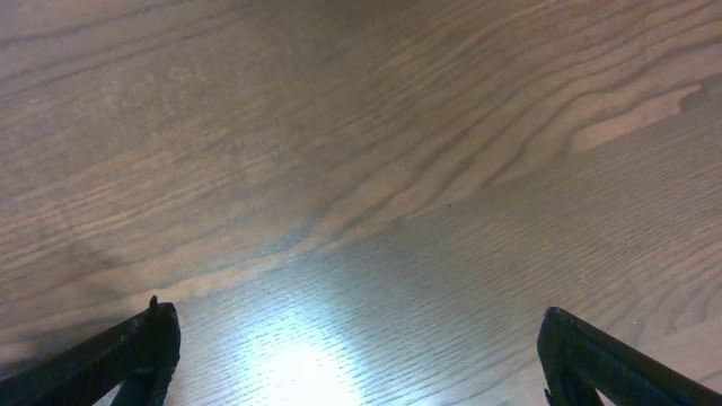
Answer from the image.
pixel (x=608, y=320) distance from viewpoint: 31 cm
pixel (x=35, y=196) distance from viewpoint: 28 cm
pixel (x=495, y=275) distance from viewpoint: 30 cm
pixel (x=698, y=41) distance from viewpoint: 29 cm
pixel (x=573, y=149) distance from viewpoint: 30 cm
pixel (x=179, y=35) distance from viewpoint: 27 cm
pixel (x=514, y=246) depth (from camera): 30 cm
